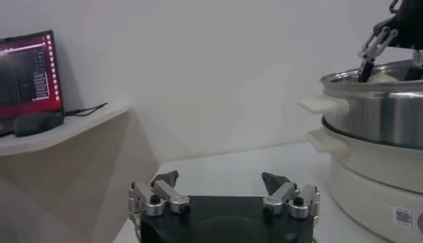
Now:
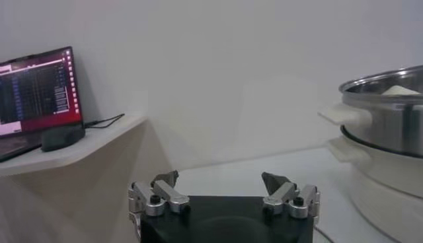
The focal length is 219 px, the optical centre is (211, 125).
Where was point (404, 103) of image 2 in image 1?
[382, 91]
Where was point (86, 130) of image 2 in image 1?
[66, 118]
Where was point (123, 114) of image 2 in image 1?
[107, 103]
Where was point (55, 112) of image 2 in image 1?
[34, 99]
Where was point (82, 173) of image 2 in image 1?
[63, 164]
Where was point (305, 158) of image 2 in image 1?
[289, 151]
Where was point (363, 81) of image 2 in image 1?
[345, 75]
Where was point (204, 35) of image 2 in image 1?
[192, 25]
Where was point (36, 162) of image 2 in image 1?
[6, 147]
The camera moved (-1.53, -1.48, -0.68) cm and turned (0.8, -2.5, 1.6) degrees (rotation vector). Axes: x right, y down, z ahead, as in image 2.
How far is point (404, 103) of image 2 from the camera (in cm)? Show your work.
In image 1: (382, 91)
Lens distortion: small
With the camera's turn undone = (382, 91) rotated by (-0.8, 2.5, -1.6) degrees = (396, 88)
Shift in y = 88 − 103 = -15 px
Pixels from centre = 88 − 125 = -37 px
Depth = (focal length × move down − pixels from centre × move ahead) / shift = (219 × (-1.48) − (-37) × (-0.68)) / (-15) = (-324.12 − 25.16) / (-15) = -349.28 / (-15) = 23.3 cm
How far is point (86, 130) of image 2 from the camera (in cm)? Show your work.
In image 1: (66, 118)
Lens distortion: small
With the camera's turn undone = (66, 118) rotated by (-0.8, 2.5, -1.6) degrees = (79, 125)
Shift in x = 79 − 86 = -7 px, too small to triangulate
Estimated depth ≈ 60.0 cm
